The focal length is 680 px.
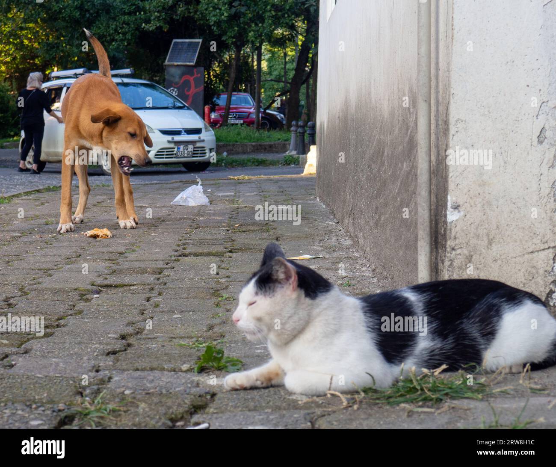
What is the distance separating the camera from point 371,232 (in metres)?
4.91

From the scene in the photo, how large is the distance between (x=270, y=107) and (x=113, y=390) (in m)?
32.2

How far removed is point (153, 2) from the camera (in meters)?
20.7

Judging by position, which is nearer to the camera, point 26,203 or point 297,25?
point 26,203

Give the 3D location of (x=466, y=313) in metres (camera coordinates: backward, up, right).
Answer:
(-2.72, -0.32, 0.76)

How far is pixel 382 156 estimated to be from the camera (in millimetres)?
4500

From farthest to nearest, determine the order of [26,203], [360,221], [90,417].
[26,203] > [360,221] > [90,417]

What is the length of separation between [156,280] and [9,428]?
255 centimetres

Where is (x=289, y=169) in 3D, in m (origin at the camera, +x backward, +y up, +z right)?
(-15.53, 1.47, 0.26)

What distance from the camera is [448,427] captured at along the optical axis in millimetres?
2055

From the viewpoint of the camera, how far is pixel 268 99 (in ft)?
179

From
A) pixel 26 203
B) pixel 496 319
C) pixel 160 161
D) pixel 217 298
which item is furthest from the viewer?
pixel 160 161

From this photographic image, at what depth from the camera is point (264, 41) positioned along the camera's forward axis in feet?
68.2

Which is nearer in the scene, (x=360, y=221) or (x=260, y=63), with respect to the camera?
(x=360, y=221)

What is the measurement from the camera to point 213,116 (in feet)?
91.8

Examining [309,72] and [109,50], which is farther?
[309,72]

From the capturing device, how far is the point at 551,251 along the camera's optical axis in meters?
3.04

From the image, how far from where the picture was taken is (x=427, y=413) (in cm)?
220

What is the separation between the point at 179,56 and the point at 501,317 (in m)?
17.4

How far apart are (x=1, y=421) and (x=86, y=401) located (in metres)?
0.28

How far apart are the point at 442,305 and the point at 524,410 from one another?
66 centimetres

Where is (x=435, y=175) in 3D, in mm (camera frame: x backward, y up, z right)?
(-3232, 277, 753)

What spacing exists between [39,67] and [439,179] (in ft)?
92.4
